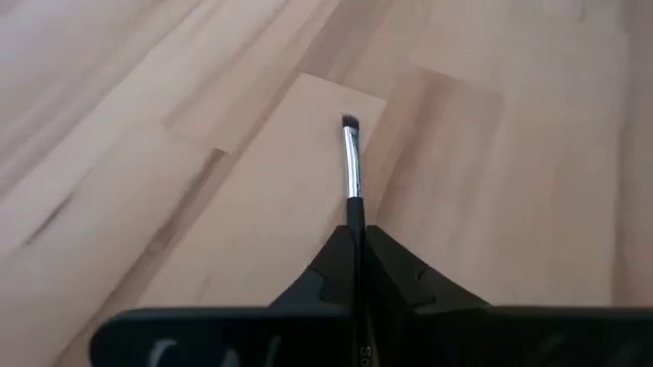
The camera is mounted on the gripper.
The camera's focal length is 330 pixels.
Looking through the camera, the slender brush at (352, 168) is about 11.0cm away.
For point (40, 162) versus point (130, 52), the deeper object is point (130, 52).
Relative to the camera, point (187, 106) sits at a depth of 12.3cm.
The estimated distance from the slender brush at (352, 168) to point (40, 162) is 10.8cm.
Of point (382, 116) and point (102, 316), the one in front from the camera's view is point (102, 316).
The 3D distance between point (130, 52) and point (246, 129) comes to 6.4cm.
The distance from the camera to point (90, 205) is 10.6cm.
The camera is separated from point (246, 129) by 11.9cm.
